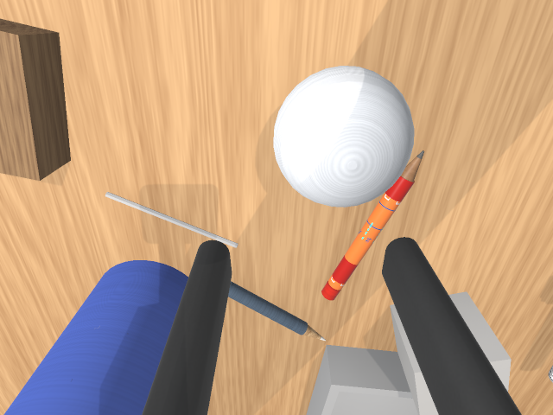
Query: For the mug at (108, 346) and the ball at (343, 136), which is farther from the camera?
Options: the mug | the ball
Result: the mug
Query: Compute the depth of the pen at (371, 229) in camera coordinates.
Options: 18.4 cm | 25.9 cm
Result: 18.4 cm
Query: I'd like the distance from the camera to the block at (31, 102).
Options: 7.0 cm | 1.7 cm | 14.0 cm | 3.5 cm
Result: 14.0 cm
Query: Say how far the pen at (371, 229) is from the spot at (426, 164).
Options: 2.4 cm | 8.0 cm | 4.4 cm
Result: 4.4 cm
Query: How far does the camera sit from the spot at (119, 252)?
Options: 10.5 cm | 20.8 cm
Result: 20.8 cm
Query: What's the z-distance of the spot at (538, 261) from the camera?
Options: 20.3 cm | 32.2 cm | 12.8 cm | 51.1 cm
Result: 20.3 cm
